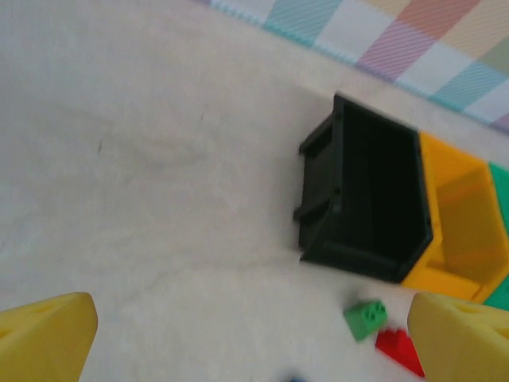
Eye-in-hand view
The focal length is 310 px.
If a hook dragged the green lego near (367, 316) horizontally until it lined up with the picture's centre, would it move right or left?
[1] left
[2] right
[1] left

If the gripper slid straight sideways into the green lego near (367, 316), which side of the green lego near (367, 316), as the camera sees it, would not take the hit, right or left?
[1] right
[2] left
[1] right

